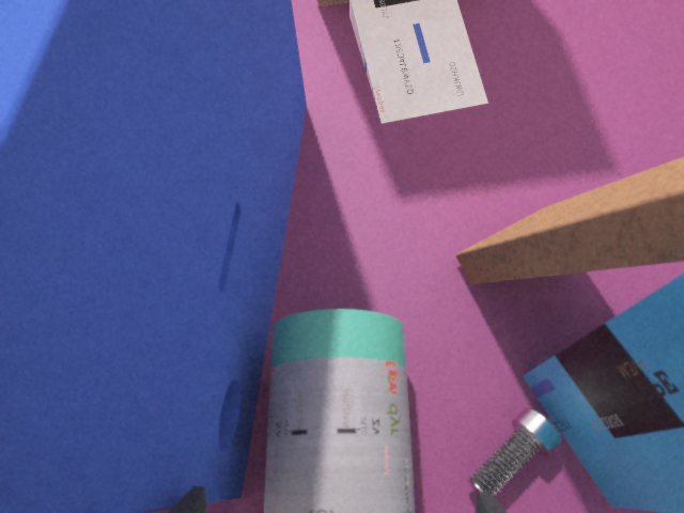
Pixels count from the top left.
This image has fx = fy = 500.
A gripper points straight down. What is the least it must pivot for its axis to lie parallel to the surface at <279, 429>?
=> 41 degrees
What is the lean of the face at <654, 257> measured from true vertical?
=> 0 degrees
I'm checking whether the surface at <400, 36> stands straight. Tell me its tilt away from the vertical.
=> 79 degrees
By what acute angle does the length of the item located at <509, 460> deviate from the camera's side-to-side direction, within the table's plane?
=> 40 degrees
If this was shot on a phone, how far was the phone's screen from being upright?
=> 66 degrees
